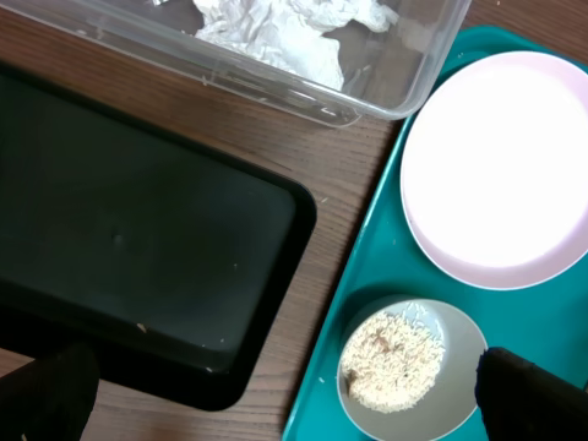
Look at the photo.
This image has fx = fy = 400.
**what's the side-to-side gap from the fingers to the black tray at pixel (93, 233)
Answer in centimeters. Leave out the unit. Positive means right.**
-15.2

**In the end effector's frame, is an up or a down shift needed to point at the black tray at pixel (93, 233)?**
down

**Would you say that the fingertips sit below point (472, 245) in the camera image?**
yes

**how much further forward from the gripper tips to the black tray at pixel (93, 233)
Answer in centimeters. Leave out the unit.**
20.2

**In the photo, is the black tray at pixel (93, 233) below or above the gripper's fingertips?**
above

